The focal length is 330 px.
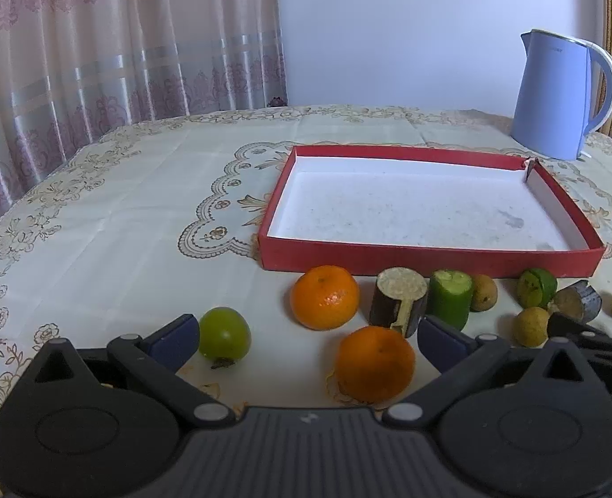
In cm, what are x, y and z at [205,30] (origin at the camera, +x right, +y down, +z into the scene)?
(-34.0, -72.4, 89.7)

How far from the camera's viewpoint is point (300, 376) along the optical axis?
0.190 m

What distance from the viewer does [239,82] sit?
115.7cm

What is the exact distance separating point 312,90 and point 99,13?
35.40 inches

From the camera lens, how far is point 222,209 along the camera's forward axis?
0.347 meters

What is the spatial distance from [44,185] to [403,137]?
63.7cm

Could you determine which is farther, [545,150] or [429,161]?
[545,150]

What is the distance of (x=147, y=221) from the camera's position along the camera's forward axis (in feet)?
1.106

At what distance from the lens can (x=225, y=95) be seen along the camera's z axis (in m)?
1.128

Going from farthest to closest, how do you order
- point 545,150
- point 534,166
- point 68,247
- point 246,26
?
point 246,26
point 545,150
point 534,166
point 68,247

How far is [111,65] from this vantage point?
0.688 metres

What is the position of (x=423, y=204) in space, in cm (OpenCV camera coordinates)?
(12.3, -4.7, 33.3)

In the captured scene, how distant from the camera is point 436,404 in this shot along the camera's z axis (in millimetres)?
61

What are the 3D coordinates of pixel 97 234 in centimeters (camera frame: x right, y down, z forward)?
(-23.6, -1.4, 32.2)

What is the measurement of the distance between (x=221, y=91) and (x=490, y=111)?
1.000 meters

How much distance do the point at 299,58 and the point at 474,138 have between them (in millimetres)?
968

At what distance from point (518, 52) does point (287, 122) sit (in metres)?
0.922

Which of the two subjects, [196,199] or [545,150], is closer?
[196,199]

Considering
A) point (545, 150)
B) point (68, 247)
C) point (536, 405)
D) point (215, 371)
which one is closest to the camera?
point (536, 405)

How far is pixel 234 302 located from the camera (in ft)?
0.791

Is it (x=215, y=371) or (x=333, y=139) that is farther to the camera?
(x=333, y=139)

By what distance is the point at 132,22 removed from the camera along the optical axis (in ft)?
2.286

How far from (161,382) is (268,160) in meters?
0.404
